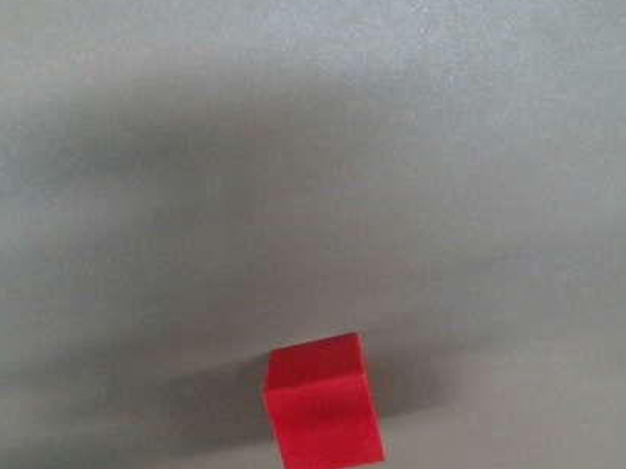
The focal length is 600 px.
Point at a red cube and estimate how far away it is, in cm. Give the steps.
Location: (319, 401)
Edge pixels: (271, 417), (370, 396)
Apparent size = sqrt((370 - 271)^2 + (417 - 396)^2) = 101 px
Actual size ≈ 3.5 cm
Depth = focal length * actual size / apparent size = 600 * 3.5 / 101 = 20.8 cm
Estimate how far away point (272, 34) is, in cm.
19.7
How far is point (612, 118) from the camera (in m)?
0.20
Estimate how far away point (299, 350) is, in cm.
22.9
